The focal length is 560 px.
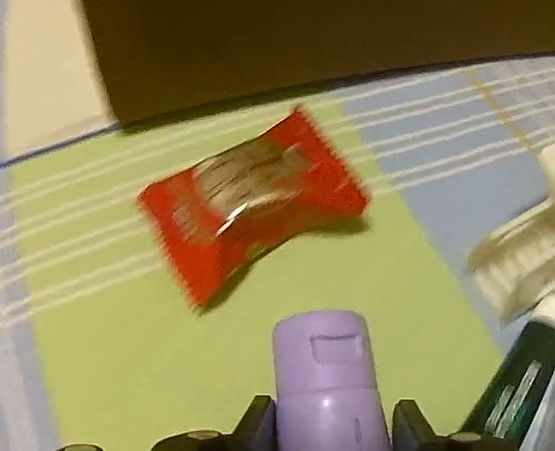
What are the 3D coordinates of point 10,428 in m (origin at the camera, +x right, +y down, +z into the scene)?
(-0.090, 0.064, 0.163)

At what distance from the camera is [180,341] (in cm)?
18.1

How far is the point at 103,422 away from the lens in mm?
165

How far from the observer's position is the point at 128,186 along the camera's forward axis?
216 millimetres

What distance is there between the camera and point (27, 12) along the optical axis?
0.279 m

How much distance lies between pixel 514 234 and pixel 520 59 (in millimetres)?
136

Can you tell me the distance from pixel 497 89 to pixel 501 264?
110 mm

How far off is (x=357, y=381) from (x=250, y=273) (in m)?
0.073

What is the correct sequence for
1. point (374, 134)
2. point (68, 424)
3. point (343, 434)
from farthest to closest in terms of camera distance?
1. point (374, 134)
2. point (68, 424)
3. point (343, 434)

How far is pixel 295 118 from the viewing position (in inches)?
8.15

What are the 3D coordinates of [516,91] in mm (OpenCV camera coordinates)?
(113, -67, 249)

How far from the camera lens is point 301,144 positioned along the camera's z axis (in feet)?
0.655

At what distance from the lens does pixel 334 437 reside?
0.402ft

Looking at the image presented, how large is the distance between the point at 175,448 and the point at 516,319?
0.136 meters

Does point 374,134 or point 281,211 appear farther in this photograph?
point 374,134

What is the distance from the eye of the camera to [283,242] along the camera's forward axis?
20.1 centimetres

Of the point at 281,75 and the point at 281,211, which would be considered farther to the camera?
the point at 281,75

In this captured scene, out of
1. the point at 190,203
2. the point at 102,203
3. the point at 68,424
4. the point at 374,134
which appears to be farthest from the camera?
the point at 374,134

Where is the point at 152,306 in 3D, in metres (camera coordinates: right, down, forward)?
(-0.043, 0.027, 0.188)

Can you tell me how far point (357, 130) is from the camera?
0.765 ft

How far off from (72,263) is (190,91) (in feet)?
0.272

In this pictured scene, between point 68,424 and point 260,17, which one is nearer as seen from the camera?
point 68,424

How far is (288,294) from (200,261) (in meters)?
0.032
